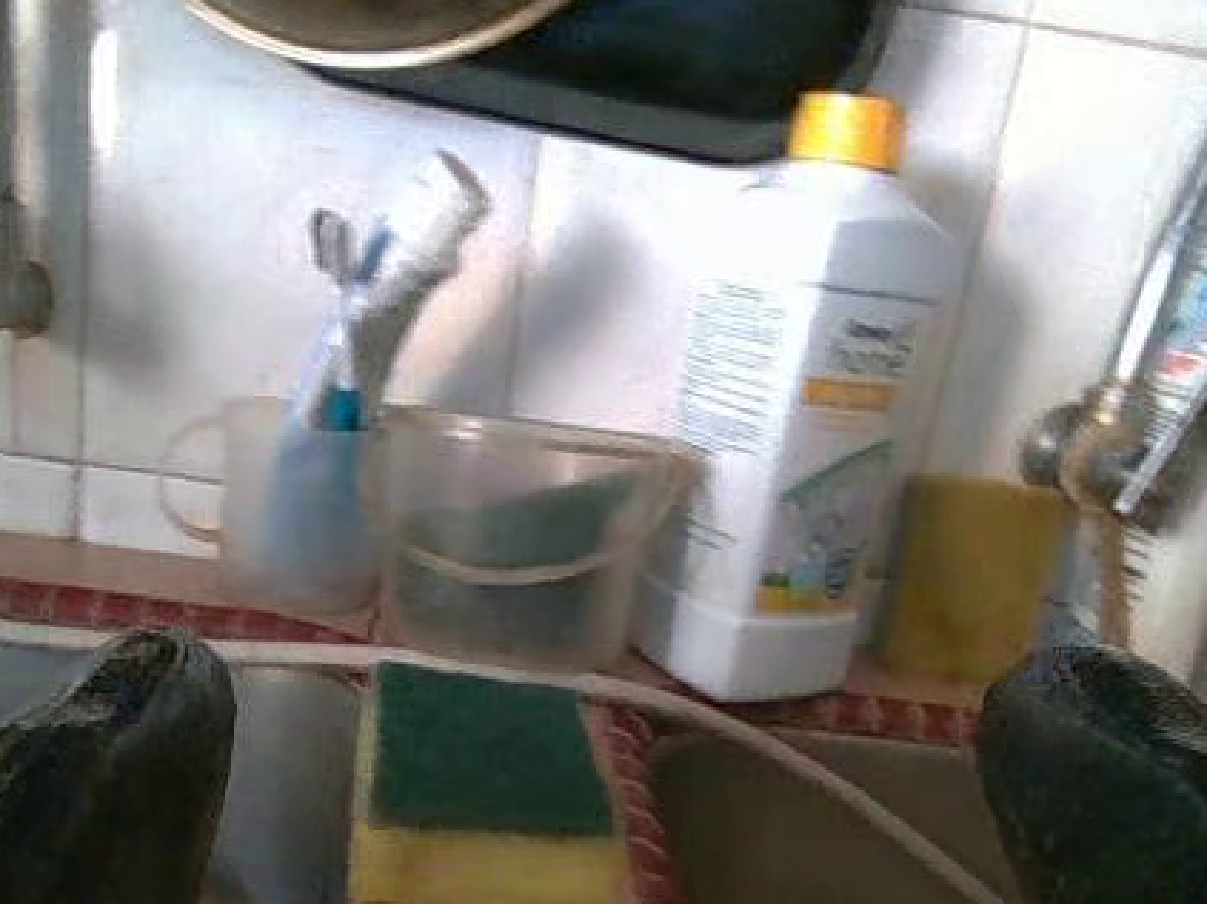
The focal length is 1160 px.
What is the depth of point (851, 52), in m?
0.432
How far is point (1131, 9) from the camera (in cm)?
46.5
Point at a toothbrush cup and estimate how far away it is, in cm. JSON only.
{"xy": [278, 494], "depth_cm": 46.2}
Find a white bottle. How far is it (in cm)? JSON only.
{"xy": [806, 406], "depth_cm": 41.4}
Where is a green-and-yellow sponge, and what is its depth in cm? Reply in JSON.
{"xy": [475, 782], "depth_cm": 31.0}
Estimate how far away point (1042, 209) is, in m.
0.489
